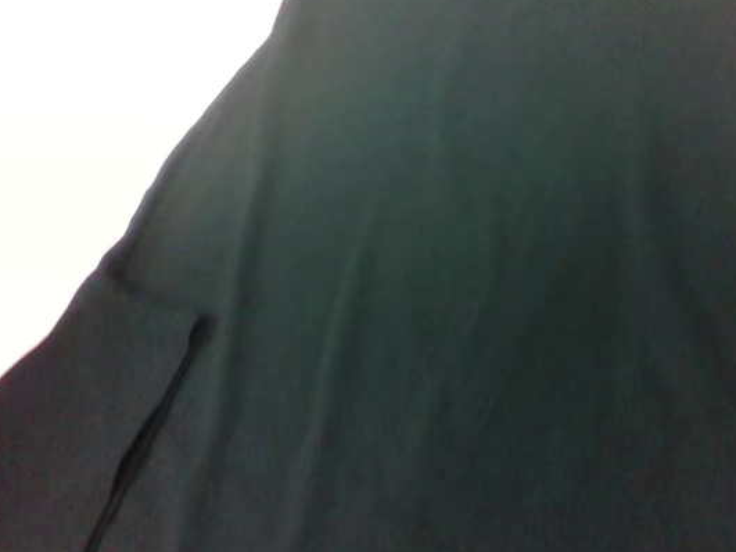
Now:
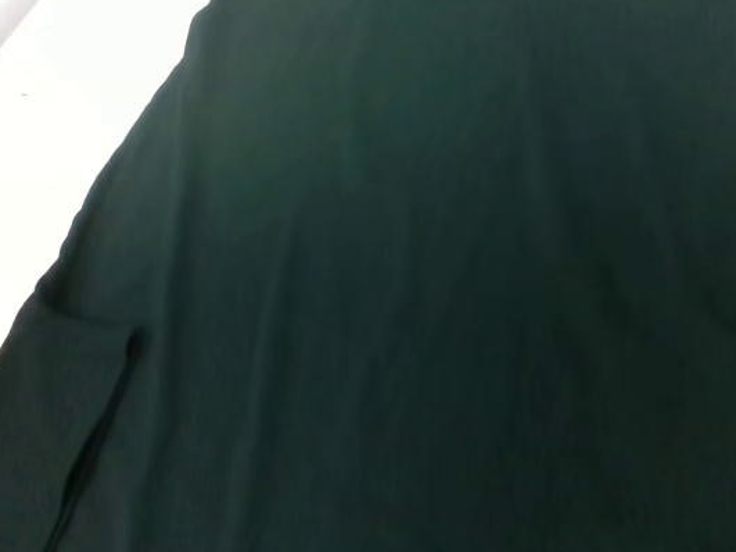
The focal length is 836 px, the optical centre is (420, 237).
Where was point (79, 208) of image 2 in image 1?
[152, 183]
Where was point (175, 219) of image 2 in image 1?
[249, 206]
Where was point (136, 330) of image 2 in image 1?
[201, 317]
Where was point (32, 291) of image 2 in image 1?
[98, 264]
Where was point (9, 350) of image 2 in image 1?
[69, 319]
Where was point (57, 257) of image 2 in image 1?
[125, 231]
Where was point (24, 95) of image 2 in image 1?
[101, 56]
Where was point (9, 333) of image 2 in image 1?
[69, 302]
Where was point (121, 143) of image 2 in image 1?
[197, 118]
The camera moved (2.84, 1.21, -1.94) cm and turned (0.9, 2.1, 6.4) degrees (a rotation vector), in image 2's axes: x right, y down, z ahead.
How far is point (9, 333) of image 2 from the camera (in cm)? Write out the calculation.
Match in image 1: (69, 302)
Lens distortion: small
Without the rotation = (69, 302) rotated by (-0.9, -2.1, -6.4) degrees = (42, 358)
Parallax in x = 42 − 9 = 33 px
Pixels from centre = 42 − 420 = -378 px
Depth = (focal length × move right − pixels from centre × move ahead) ÷ parallax = (836 × 2.84 − (-378) × (-1.94)) ÷ 33 = (2374.24 − 733.32) ÷ 33 = 1640.92 ÷ 33 = 49.7 cm
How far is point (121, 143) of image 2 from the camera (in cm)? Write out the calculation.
Match in image 1: (197, 118)
Lens distortion: small
Without the rotation = (197, 118) rotated by (-0.9, -2.1, -6.4) degrees = (153, 158)
Parallax in x = 153 − 121 = 32 px
Pixels from centre = 153 − 420 = -267 px
Depth = (focal length × move right − pixels from centre × move ahead) ÷ parallax = (836 × 2.84 − (-267) × (-1.94)) ÷ 32 = (2374.24 − 517.98) ÷ 32 = 1856.26 ÷ 32 = 58.0 cm
